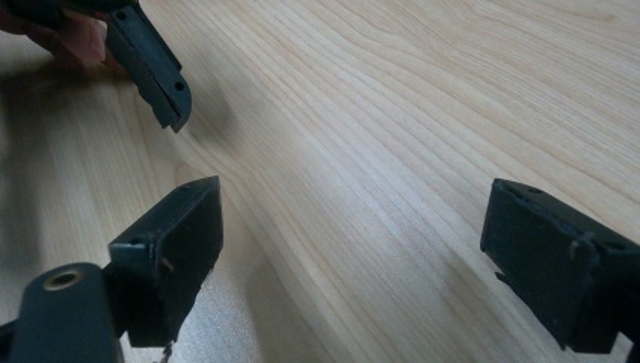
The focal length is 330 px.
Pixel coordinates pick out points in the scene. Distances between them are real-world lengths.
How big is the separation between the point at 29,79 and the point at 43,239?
0.368 ft

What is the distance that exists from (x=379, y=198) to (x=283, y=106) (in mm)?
66

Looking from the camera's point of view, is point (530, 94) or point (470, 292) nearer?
point (470, 292)

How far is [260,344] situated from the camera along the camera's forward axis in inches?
3.96

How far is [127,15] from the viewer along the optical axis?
0.109m

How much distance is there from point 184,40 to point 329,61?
0.089 m

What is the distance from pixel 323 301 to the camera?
106 millimetres

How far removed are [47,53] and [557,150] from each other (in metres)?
0.273

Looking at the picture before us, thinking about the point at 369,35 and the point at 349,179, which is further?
the point at 369,35

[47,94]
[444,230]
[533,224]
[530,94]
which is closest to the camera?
[533,224]

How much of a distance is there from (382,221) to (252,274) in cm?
5.0

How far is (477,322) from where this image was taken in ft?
0.325

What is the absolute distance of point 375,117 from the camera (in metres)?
0.147

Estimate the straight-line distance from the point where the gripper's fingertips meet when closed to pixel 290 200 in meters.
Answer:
0.025

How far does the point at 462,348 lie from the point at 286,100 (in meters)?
0.122

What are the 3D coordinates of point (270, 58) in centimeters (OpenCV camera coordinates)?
(-2.6, -6.6, 17.6)

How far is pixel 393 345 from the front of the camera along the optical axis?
0.321 ft

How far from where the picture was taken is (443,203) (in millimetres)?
122

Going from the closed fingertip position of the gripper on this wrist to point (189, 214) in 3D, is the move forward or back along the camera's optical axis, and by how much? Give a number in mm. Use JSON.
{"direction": "back", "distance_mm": 45}

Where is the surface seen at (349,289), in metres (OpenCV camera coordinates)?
(0.010, 0.036, 0.107)

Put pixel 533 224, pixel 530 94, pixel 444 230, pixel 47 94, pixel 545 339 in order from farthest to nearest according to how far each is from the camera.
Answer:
pixel 47 94, pixel 530 94, pixel 444 230, pixel 545 339, pixel 533 224

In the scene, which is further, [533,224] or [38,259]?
[38,259]

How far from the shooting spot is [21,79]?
0.183 metres

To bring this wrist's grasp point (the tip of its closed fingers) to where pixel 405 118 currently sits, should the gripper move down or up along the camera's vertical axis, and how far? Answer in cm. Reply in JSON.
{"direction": "up", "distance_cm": 3.4}

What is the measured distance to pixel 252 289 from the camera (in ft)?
0.361

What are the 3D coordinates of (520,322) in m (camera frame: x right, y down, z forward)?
(0.060, 0.043, 0.098)

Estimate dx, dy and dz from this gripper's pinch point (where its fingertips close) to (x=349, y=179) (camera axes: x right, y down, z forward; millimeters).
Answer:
(3, -7, 18)
